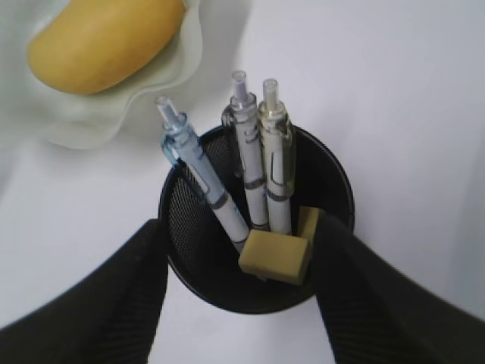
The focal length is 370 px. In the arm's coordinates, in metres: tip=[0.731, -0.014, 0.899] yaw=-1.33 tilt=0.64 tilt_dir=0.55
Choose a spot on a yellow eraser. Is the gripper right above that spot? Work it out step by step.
Yellow eraser: pixel (271, 255)
Where the gripper would land: (263, 243)
Offset right in the image ≈ 0.004 m
Offset up in the image ≈ -0.005 m
Image right, in the arm's axes = (cos(yaw), sin(yaw)) = (cos(-1.33), sin(-1.33)) = (0.238, -0.971)
Image up, in the arm's axes = (-sin(yaw), cos(yaw)) = (0.971, 0.238)
Move = offset right × image right + offset up × image up = 0.004 × (0.238, -0.971) + (-0.005) × (0.971, 0.238) = (-0.004, -0.005) m
New position = tip + move = (0.731, -0.014) + (-0.004, -0.005) = (0.727, -0.019) m
Distance to move = √((-0.004)² + (-0.005)²) = 0.006 m
Lined up (within 0.02 m)? 0.006 < 0.02, so yes
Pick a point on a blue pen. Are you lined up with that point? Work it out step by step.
Blue pen: pixel (180, 139)
Where the gripper would land: (263, 243)
Offset right in the image ≈ -0.025 m
Offset up in the image ≈ 0.040 m
Image right, in the arm's axes = (cos(yaw), sin(yaw)) = (cos(-1.33), sin(-1.33)) = (0.238, -0.971)
Image up, in the arm's axes = (-sin(yaw), cos(yaw)) = (0.971, 0.238)
Move = offset right × image right + offset up × image up = -0.025 × (0.238, -0.971) + 0.040 × (0.971, 0.238) = (0.033, 0.034) m
New position = tip + move = (0.731, -0.014) + (0.033, 0.034) = (0.764, 0.020) m
Distance to move = √(0.033² + 0.034²) = 0.047 m
Lined up (within 0.02 m)? 0.047 ≥ 0.02, so no
